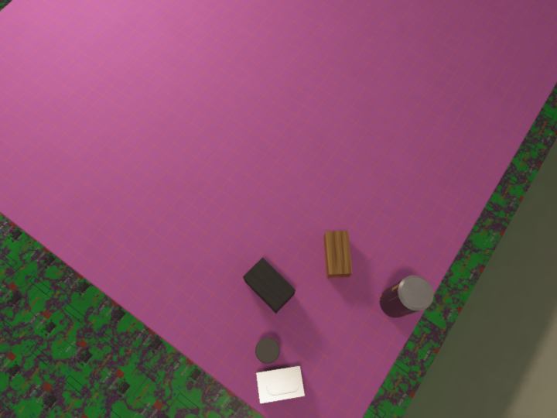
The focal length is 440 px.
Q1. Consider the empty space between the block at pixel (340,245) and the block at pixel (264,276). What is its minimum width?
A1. Around 7 centimetres

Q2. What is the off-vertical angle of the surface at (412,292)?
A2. Around 90°

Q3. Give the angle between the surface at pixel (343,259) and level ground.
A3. Around 0°

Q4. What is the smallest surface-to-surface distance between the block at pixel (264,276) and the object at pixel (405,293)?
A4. Around 15 centimetres

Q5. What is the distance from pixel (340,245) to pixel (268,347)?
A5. Around 21 centimetres

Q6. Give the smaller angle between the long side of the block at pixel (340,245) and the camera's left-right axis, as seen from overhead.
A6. Around 88°

